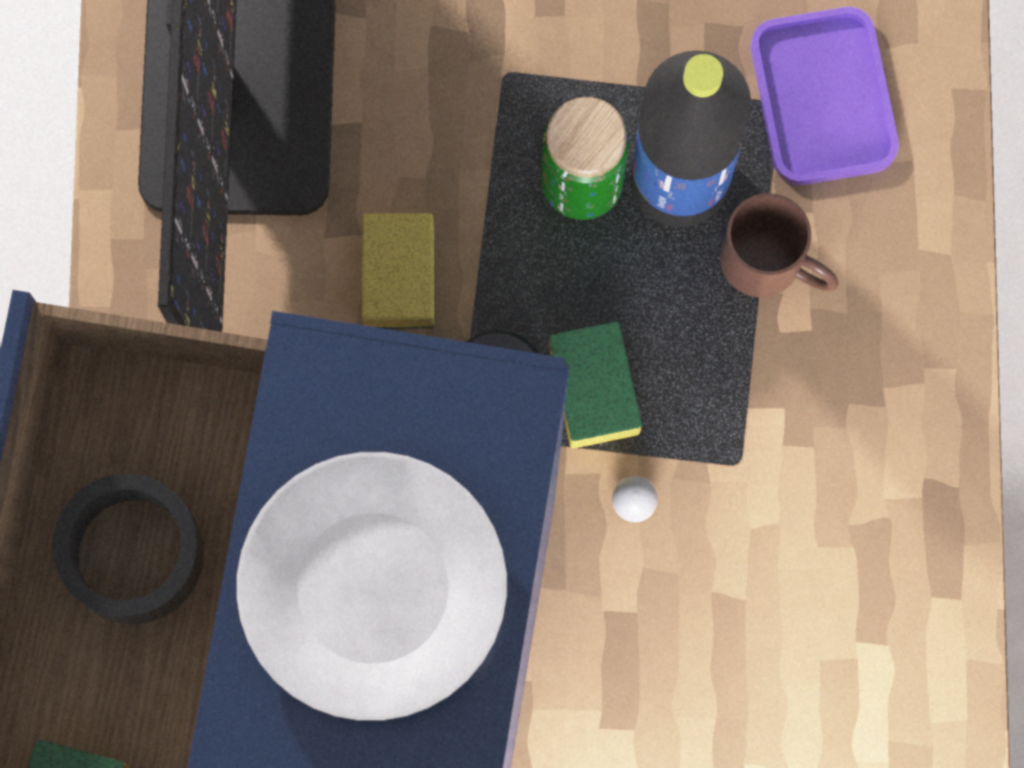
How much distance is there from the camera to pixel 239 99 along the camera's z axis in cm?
250.8

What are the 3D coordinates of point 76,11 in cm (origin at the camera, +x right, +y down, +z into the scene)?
(-52.0, -44.5, 335.0)

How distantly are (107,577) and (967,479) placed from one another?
0.847m

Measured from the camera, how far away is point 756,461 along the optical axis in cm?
245.4

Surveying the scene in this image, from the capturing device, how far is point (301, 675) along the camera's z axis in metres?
1.803

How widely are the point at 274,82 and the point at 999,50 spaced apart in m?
1.156

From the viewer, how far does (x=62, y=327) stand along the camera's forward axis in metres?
1.929

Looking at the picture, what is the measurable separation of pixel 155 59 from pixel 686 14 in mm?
480

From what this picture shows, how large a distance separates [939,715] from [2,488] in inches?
36.01

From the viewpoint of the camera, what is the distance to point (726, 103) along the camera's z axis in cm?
223.7

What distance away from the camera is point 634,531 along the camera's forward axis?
2.442 meters

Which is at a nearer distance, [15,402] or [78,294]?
[15,402]

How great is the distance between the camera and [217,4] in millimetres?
2294

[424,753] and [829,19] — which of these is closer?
[424,753]

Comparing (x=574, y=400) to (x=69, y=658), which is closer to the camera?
(x=69, y=658)

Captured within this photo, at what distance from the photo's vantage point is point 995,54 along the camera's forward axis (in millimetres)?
3341

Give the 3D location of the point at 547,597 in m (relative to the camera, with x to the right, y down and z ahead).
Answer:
(0.031, 0.185, 2.430)
